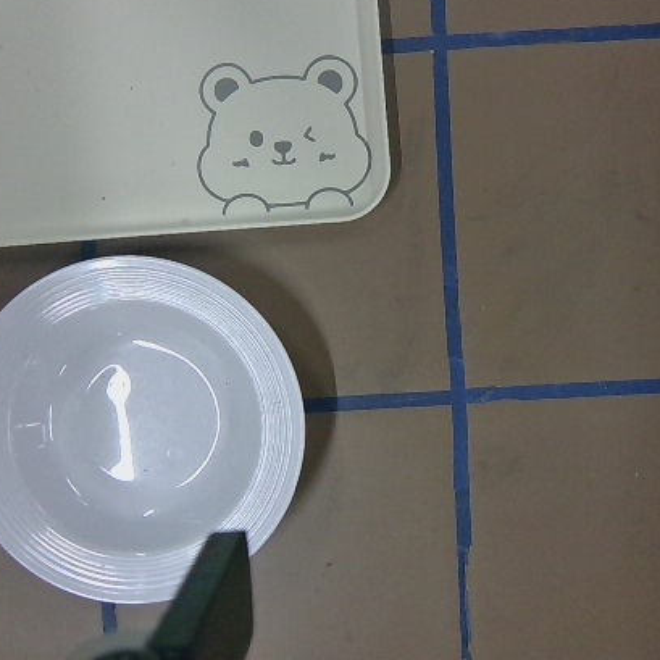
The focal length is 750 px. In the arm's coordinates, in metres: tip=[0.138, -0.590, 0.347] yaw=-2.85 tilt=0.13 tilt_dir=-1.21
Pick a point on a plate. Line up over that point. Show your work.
Plate: pixel (129, 428)
Going straight down, the gripper lands at: (443, 379)
Gap right in the image ~ -0.212 m
Gap up in the image ~ -0.028 m
Image right, in the arm's axes = (cos(yaw), sin(yaw)) = (cos(-2.85), sin(-2.85)) = (-0.958, -0.287)
Image up, in the arm's axes = (-sin(yaw), cos(yaw)) = (0.287, -0.958)
Move = gap right * image right + gap up * image up = -0.212 * (-0.958, -0.287) + (-0.028) * (0.287, -0.958) = (0.195, 0.088) m
New position = tip + move = (0.138, -0.590) + (0.195, 0.088) = (0.333, -0.502) m
Length of the move = sqrt(0.195**2 + 0.088**2) = 0.214 m
Lined up already (within 0.02 m)? 0.214 >= 0.02, so no
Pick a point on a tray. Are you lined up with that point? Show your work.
Tray: pixel (126, 65)
Going straight down, the gripper lands at: (443, 379)
Gap right in the image ~ -0.208 m
Gap up in the image ~ 0.214 m
Image right, in the arm's axes = (cos(yaw), sin(yaw)) = (cos(-2.85), sin(-2.85)) = (-0.958, -0.287)
Image up, in the arm's axes = (-sin(yaw), cos(yaw)) = (0.287, -0.958)
Move = gap right * image right + gap up * image up = -0.208 * (-0.958, -0.287) + 0.214 * (0.287, -0.958) = (0.261, -0.145) m
New position = tip + move = (0.138, -0.590) + (0.261, -0.145) = (0.399, -0.735) m
Length of the move = sqrt(0.261**2 + (-0.145)**2) = 0.299 m
Lined up (within 0.02 m)? 0.299 >= 0.02, so no
